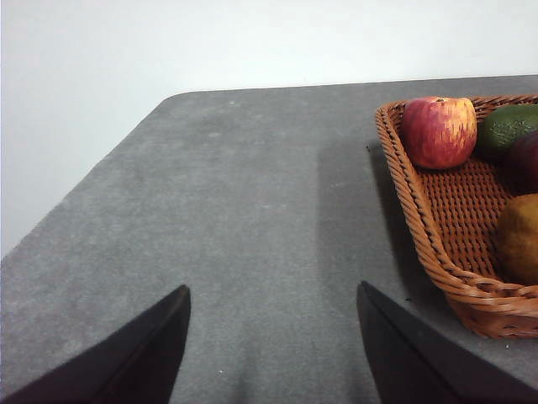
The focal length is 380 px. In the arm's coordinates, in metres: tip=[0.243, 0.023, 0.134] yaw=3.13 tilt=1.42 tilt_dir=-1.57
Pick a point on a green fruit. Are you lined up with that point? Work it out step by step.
Green fruit: at (508, 126)
Going straight down, the gripper lands: below the image
Gap right in the image: about 0.215 m
Gap up in the image: about 0.260 m
Image right, in the arm's axes = (cos(yaw), sin(yaw)) = (cos(3.13), sin(3.13)) = (-1.000, 0.012)
Image up, in the arm's axes = (-sin(yaw), cos(yaw)) = (-0.012, -1.000)
Move = gap right * image right + gap up * image up = 0.215 * (-1.000, 0.012) + 0.260 * (-0.012, -1.000) = (-0.218, -0.257) m
Target = tip + move = (0.243, 0.023) + (-0.218, -0.257) = (0.025, -0.234) m
Length of the move = sqrt((-0.218)^2 + (-0.257)^2) = 0.337 m
Lined up (within 0.02 m)? 0.337 >= 0.02, so no
